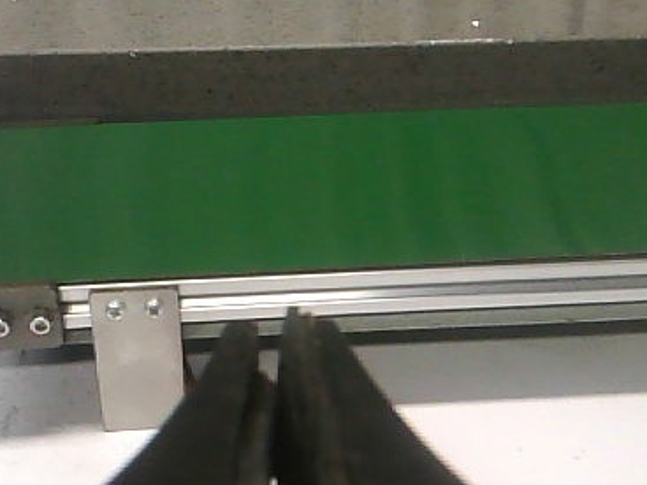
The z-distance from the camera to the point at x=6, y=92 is 19.0 in.
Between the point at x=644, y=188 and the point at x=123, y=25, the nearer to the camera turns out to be the point at x=644, y=188.
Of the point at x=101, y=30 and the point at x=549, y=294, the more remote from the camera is the point at x=101, y=30.
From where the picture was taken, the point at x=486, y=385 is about 15.2 in away.
